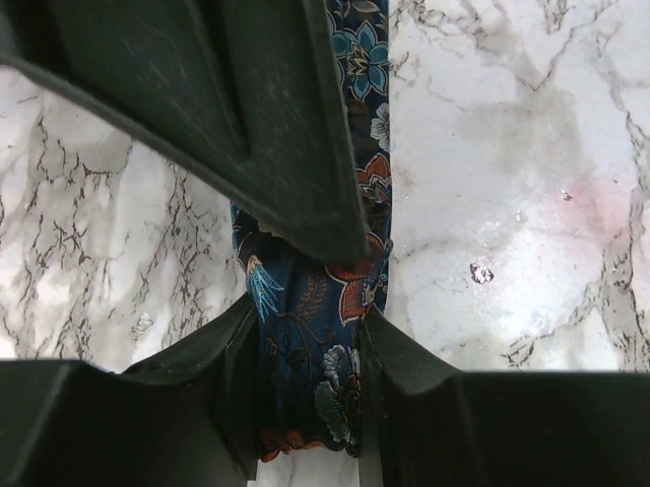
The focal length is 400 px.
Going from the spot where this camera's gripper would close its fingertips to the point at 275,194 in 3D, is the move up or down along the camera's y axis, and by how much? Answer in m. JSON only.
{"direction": "up", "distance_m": 0.031}

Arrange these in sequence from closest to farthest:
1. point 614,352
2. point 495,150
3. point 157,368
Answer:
point 157,368
point 614,352
point 495,150

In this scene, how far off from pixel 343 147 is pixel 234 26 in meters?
0.03

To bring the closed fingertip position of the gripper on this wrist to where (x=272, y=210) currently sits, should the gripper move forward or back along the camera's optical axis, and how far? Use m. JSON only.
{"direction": "back", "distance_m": 0.058}

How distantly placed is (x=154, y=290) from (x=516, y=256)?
0.15 meters

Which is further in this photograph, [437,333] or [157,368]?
[437,333]

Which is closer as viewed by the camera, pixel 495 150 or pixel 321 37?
pixel 321 37

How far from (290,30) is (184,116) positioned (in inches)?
1.13

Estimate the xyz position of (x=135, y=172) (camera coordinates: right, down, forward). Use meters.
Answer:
(-0.089, -0.035, 0.183)

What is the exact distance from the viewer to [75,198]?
0.600 feet

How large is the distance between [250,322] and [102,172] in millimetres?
131

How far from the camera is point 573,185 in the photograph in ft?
0.54

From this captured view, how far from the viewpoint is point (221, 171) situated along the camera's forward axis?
0.09 m

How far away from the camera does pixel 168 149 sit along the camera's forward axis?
8.7 cm

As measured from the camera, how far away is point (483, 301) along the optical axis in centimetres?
15.7

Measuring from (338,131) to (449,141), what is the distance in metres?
0.10

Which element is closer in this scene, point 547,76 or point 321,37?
point 321,37

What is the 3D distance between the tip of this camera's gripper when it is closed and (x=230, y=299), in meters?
0.04

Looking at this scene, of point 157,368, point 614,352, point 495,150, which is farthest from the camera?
point 495,150

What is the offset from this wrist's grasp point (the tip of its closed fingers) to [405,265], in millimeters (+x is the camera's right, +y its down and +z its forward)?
(38, -12, 14)

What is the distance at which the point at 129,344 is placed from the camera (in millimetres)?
165

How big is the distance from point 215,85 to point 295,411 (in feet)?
0.26

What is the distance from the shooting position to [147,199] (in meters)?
0.18

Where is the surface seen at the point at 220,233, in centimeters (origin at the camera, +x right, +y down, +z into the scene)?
(-4.6, -0.6, 17.3)

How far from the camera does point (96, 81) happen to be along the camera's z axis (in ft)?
0.27

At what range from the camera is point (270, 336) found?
0.306ft

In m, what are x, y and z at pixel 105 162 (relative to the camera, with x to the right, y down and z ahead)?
(-0.105, -0.040, 0.186)
